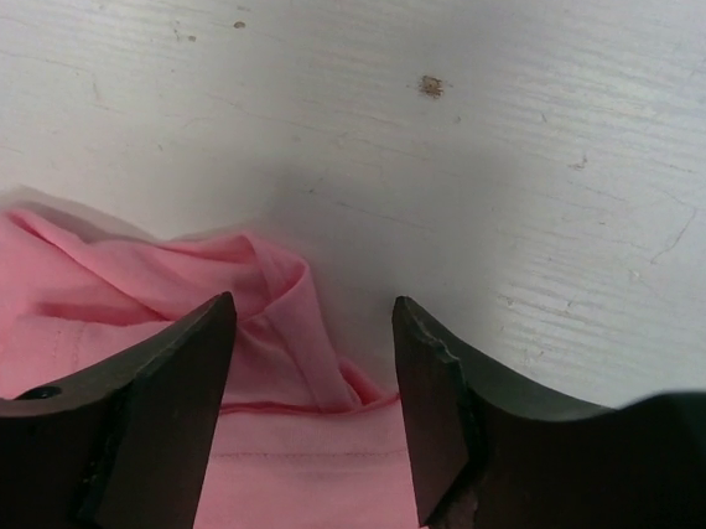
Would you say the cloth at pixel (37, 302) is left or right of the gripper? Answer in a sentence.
With the gripper as reference, the cloth at pixel (37, 302) sits to the left.
